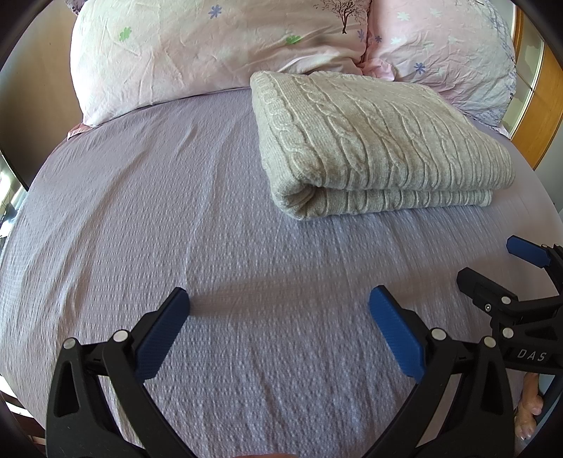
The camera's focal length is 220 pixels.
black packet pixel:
Not found.
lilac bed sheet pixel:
(176,218)
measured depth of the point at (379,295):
0.10 m.
